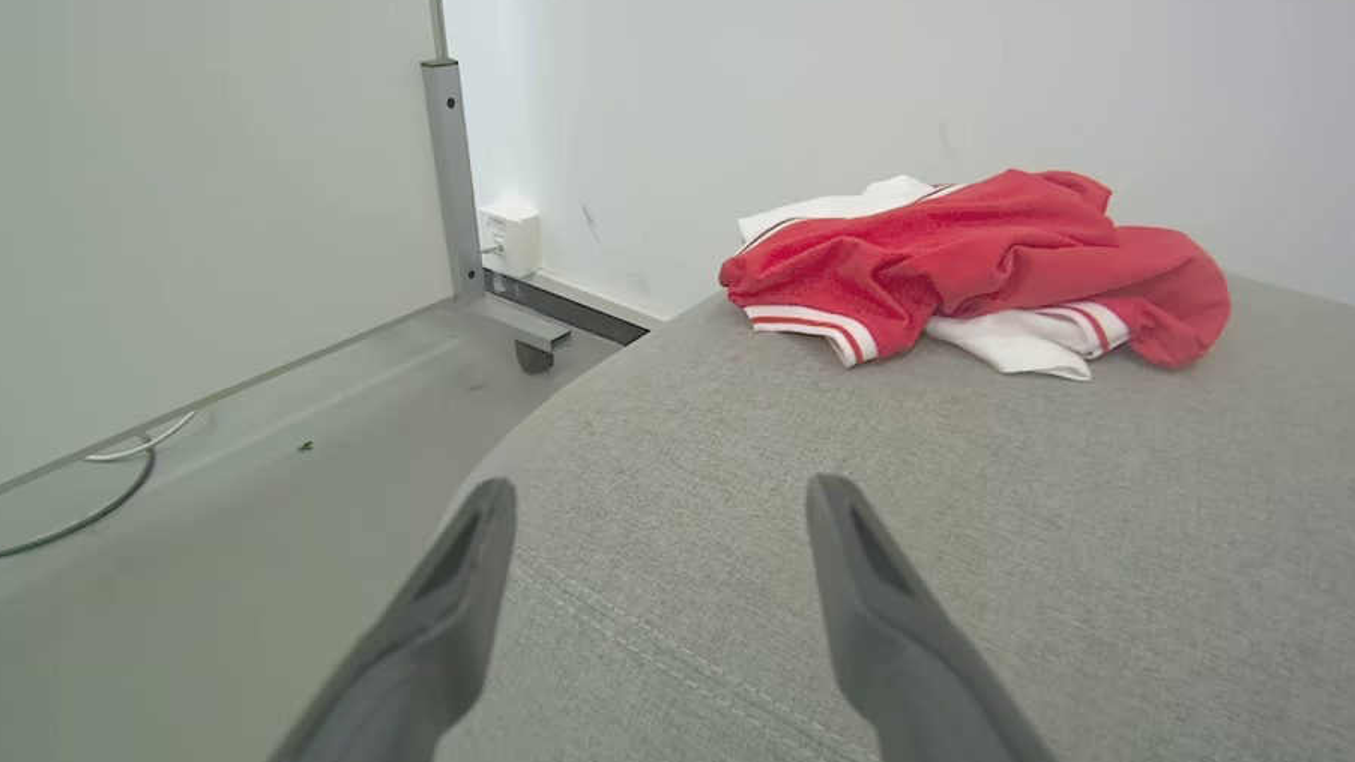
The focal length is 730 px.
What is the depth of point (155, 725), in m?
0.540
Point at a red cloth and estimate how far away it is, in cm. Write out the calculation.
Position in the image: (1007, 242)
Edges: (723, 266), (1219, 268)
Size in the image = √((1219 − 723)² + (268 − 266)²) = 496 px
Real size ≈ 23.6 cm
Depth = focal length × real size ÷ size in the image = 730 × 23.6 ÷ 496 = 34.7 cm
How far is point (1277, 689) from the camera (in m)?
0.217
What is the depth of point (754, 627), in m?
0.251
